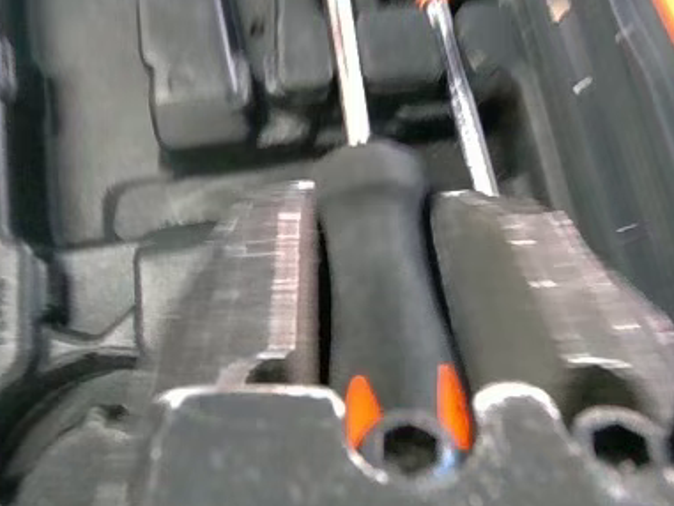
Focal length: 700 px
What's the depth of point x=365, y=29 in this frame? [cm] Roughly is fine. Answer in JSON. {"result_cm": 14}
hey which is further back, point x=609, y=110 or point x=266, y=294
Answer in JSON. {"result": "point x=609, y=110"}
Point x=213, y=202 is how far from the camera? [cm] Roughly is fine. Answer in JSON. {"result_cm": 15}
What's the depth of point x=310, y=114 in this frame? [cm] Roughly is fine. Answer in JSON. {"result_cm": 15}
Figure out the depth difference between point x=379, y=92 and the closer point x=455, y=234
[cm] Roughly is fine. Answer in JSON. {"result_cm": 6}
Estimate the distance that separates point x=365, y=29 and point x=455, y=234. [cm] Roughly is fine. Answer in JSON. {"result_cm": 7}
